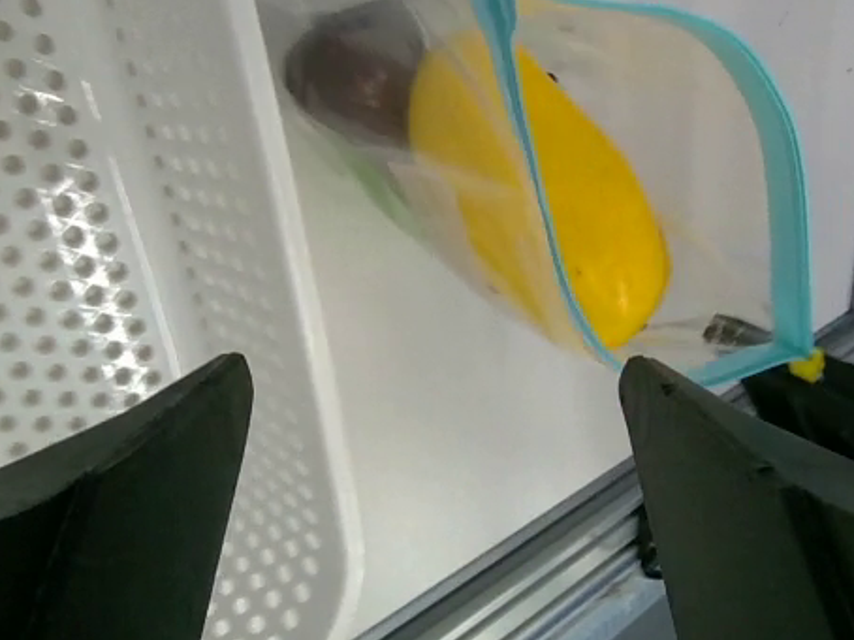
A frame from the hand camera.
Report the distance the white perforated basket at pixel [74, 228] lies ahead of the fingertips along the gripper's heading. (Unit: centimetres) Leave out the unit.
Answer:
10.0
How far left/right must the TCP travel to sit in line with the white perforated basket (centimetres)? Leave out the unit. Positive means right.
Answer:
-13.4
